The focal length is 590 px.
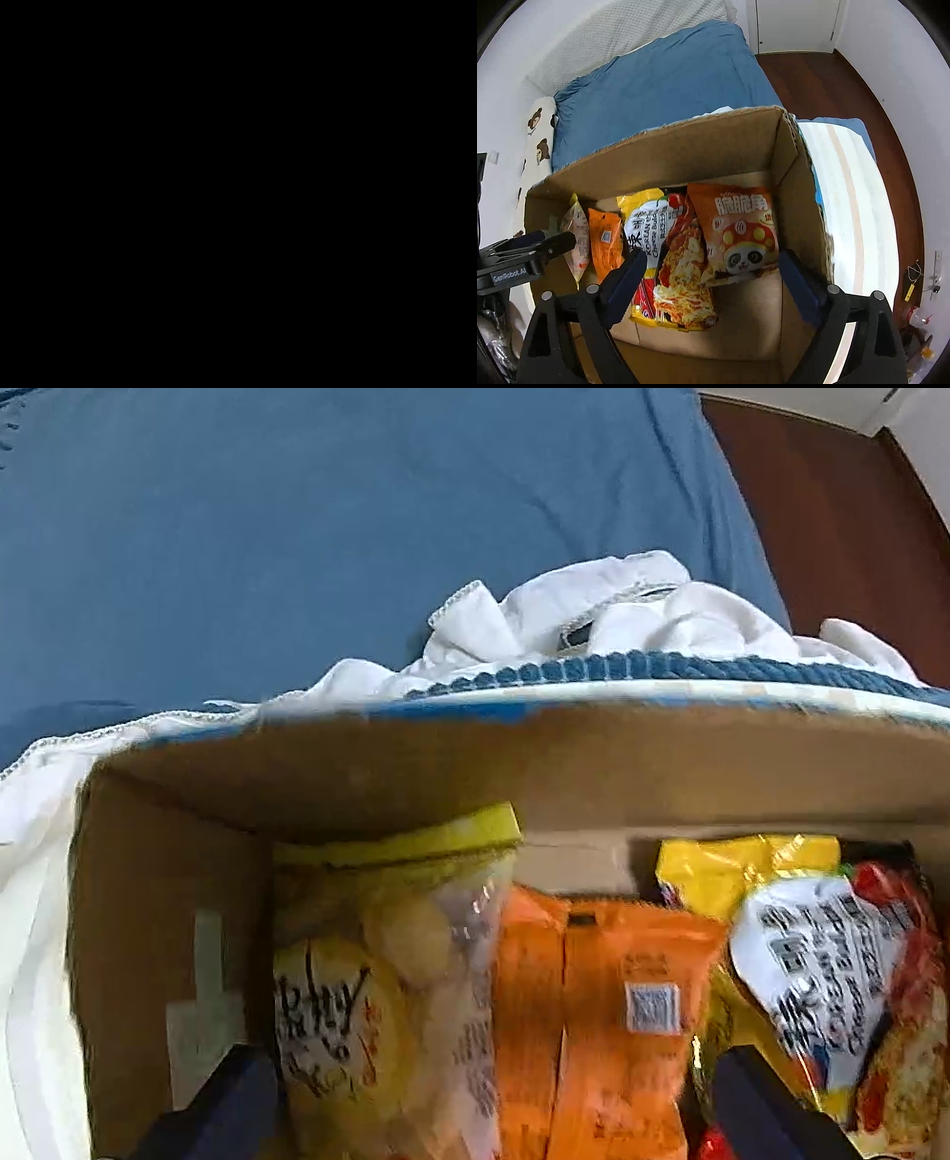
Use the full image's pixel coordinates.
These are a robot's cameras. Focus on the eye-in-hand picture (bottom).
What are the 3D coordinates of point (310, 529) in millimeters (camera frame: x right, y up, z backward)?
(-171, 264, -560)

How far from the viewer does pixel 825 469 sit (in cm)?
127.5

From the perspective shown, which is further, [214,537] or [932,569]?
[932,569]

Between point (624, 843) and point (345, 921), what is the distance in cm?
10.3

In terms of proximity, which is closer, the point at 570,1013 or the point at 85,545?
the point at 570,1013

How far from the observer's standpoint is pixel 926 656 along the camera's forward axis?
113.1 centimetres

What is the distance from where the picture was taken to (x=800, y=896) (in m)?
0.18

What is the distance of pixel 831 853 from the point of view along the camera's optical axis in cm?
18.8

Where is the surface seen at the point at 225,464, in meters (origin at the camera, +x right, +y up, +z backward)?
(-0.290, 0.383, -0.578)

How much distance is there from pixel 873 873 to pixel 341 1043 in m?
0.20

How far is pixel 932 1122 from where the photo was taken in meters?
0.15

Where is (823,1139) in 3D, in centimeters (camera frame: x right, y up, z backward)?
(5.5, -5.3, -6.4)

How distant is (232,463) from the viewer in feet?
1.90

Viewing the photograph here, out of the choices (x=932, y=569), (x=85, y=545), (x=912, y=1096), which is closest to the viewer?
(x=912, y=1096)

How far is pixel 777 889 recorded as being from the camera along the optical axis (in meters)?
0.18

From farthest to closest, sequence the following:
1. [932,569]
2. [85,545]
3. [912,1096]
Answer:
[932,569] → [85,545] → [912,1096]

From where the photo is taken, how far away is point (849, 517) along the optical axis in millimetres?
1232

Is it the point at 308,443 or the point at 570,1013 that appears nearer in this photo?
the point at 570,1013

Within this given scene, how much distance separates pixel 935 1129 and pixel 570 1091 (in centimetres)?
16.5

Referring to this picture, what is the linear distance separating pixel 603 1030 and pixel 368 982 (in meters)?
0.08

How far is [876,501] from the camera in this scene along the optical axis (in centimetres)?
125.4

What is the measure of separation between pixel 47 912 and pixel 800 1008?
0.31m

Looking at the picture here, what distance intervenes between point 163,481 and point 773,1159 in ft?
2.58
